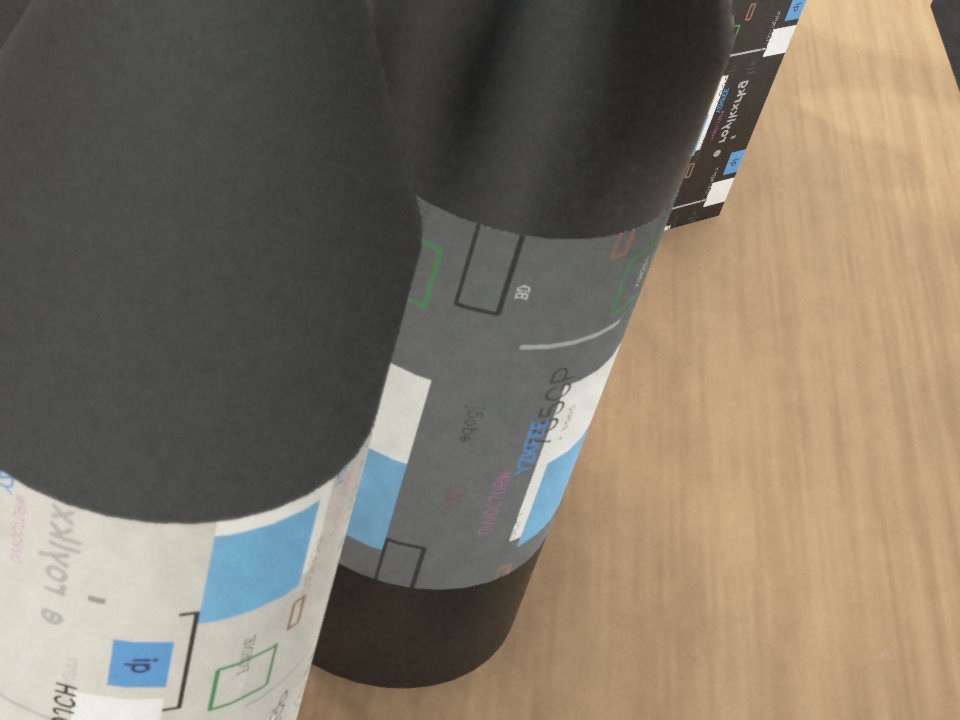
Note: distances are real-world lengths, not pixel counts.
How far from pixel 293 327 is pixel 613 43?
10.5cm

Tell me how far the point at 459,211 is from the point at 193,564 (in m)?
0.10

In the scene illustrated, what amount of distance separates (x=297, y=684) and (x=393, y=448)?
0.243 ft

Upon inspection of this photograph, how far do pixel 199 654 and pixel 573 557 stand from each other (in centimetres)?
21.4

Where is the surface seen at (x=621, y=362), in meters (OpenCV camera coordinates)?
(0.047, 0.001, 0.558)

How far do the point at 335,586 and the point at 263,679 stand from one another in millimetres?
112

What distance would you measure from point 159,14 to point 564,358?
16.3 cm

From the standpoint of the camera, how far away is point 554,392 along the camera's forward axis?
1.231ft

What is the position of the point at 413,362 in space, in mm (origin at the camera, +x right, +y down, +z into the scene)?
(-14, 1, 365)

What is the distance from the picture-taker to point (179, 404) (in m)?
0.24

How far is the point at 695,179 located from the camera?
60.9 centimetres

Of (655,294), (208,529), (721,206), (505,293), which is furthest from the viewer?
(721,206)

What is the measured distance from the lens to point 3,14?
0.36m

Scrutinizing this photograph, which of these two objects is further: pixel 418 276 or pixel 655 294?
pixel 655 294

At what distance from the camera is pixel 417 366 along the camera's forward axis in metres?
0.37

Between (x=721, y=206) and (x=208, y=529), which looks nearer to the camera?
(x=208, y=529)

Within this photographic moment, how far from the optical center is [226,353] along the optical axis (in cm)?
24.0

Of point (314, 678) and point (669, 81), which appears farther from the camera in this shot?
point (314, 678)

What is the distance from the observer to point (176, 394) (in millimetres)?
243

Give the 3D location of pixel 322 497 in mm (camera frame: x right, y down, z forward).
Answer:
(-26, 23, 278)

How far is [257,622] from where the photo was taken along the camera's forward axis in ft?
0.95

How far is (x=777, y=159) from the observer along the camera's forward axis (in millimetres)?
677

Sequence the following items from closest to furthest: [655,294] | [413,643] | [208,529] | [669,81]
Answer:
1. [208,529]
2. [669,81]
3. [413,643]
4. [655,294]
